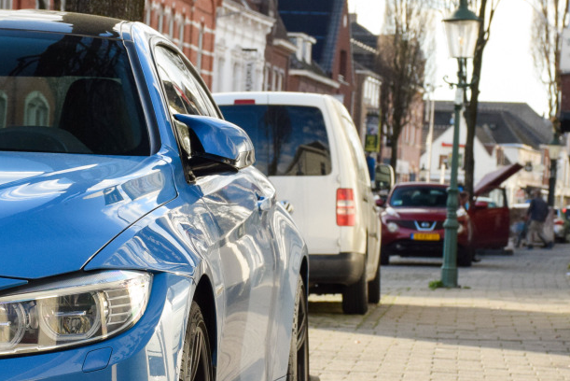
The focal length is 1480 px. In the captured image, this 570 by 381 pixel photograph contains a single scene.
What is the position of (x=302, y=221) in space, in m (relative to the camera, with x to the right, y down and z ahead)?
(0.17, 0.30, 14.19)

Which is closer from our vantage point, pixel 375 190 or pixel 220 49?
pixel 375 190

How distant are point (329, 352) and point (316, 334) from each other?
1.49m

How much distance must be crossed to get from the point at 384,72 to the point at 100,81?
61682 millimetres

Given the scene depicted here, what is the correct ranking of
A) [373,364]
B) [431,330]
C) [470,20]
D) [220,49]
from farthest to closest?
[220,49] → [470,20] → [431,330] → [373,364]

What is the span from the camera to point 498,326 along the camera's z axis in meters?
14.5

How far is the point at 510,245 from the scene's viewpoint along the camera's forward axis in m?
43.5

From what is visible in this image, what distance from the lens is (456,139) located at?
21824 mm

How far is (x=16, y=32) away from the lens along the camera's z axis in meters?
5.09

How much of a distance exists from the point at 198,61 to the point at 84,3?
53.9 m

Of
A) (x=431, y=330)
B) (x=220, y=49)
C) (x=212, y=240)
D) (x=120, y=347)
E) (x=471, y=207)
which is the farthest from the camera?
(x=220, y=49)

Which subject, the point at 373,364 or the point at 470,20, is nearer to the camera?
the point at 373,364

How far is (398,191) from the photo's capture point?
29.7m

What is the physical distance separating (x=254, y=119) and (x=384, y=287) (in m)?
7.46

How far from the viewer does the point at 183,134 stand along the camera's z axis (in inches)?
198

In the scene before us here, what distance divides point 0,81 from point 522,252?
114 feet

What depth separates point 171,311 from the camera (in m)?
3.74

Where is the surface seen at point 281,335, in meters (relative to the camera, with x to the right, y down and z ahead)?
(-0.01, 0.57, 5.84)

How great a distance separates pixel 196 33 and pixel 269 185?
5594 centimetres

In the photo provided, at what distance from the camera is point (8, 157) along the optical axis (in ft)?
14.3

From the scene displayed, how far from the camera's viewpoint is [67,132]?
4.76 m

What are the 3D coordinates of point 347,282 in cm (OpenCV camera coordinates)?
(62, 91, 1464)

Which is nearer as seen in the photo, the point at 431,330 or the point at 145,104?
the point at 145,104
